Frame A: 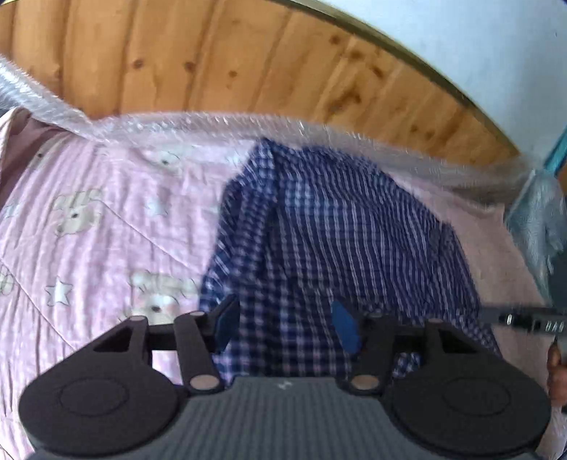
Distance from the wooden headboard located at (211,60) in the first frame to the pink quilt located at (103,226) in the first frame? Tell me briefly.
Looks like 23.3 centimeters.
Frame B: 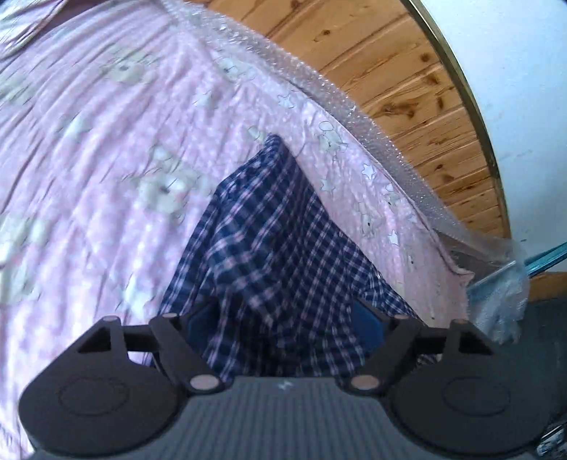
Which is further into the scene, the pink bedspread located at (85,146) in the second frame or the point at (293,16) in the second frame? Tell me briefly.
The point at (293,16) in the second frame, I'd say.
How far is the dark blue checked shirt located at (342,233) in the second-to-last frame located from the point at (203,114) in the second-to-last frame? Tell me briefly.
Best guess: 24.1 centimeters.
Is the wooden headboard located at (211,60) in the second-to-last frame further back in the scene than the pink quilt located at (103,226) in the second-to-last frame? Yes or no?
yes
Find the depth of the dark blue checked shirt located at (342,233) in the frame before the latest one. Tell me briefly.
32.8 centimeters from the camera.
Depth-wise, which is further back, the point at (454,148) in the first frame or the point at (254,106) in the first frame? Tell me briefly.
The point at (454,148) in the first frame is farther.
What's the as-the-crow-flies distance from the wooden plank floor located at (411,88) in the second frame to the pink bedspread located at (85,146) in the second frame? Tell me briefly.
Approximately 41.4 centimeters.
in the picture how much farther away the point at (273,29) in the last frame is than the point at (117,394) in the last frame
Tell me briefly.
23.7 centimeters behind.
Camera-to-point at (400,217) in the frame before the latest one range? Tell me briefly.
Close to 38.8 centimeters.
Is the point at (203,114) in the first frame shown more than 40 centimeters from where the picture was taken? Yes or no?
no
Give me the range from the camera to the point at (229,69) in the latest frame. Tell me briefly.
It's 26.6 centimeters away.
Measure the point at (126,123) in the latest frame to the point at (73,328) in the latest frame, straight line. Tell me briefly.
About 14.7 centimeters apart.
